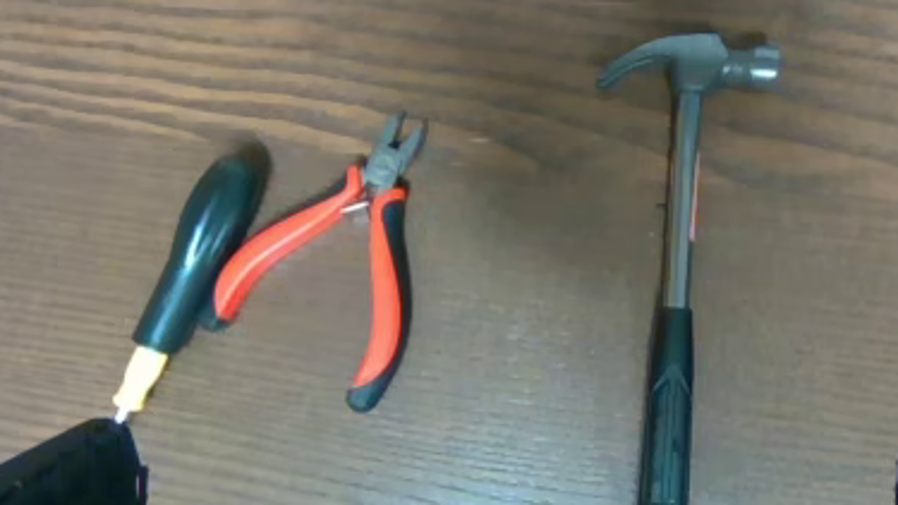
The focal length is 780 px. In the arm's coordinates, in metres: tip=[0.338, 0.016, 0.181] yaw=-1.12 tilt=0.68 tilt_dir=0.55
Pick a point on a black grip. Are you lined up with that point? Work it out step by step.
Black grip: at (669, 398)
Going straight down, the gripper lands at: (557, 405)
Offset right in the image ≈ 0.039 m
Offset up in the image ≈ 0.003 m
Image right, in the arm's axes = (cos(yaw), sin(yaw)) = (cos(-1.12), sin(-1.12)) = (0.436, -0.900)
Image up, in the arm's axes = (-sin(yaw), cos(yaw)) = (0.900, 0.436)
Move = offset right × image right + offset up × image up = 0.039 × (0.436, -0.900) + 0.003 × (0.900, 0.436) = (0.020, -0.034) m
Goal = tip + move = (0.338, 0.016) + (0.020, -0.034) = (0.358, -0.018) m
Distance to move = √(0.020² + (-0.034)²) = 0.039 m
Lined up (within 0.02 m)? 0.039 ≥ 0.02, so no
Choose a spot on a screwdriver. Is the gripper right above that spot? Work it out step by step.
Screwdriver: at (216, 218)
Going straight down, the gripper lands at: (557, 405)
Offset right in the image ≈ -0.125 m
Offset up in the image ≈ 0.065 m
Image right, in the arm's axes = (cos(yaw), sin(yaw)) = (cos(-1.12), sin(-1.12)) = (0.436, -0.900)
Image up, in the arm's axes = (-sin(yaw), cos(yaw)) = (0.900, 0.436)
Move = offset right × image right + offset up × image up = -0.125 × (0.436, -0.900) + 0.065 × (0.900, 0.436) = (0.004, 0.141) m
Goal = tip + move = (0.338, 0.016) + (0.004, 0.141) = (0.342, 0.157) m
Distance to move = √(0.004² + 0.141²) = 0.141 m
Lined up (within 0.02 m)? 0.141 ≥ 0.02, so no
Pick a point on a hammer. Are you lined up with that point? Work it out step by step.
Hammer: at (705, 65)
Going straight down, the gripper lands at: (557, 405)
Offset right in the image ≈ 0.056 m
Offset up in the image ≈ 0.124 m
Image right, in the arm's axes = (cos(yaw), sin(yaw)) = (cos(-1.12), sin(-1.12)) = (0.436, -0.900)
Image up, in the arm's axes = (-sin(yaw), cos(yaw)) = (0.900, 0.436)
Move = offset right × image right + offset up × image up = 0.056 × (0.436, -0.900) + 0.124 × (0.900, 0.436) = (0.136, 0.004) m
Goal = tip + move = (0.338, 0.016) + (0.136, 0.004) = (0.474, 0.020) m
Distance to move = √(0.136² + 0.004²) = 0.136 m
Lined up (within 0.02 m)? 0.136 ≥ 0.02, so no
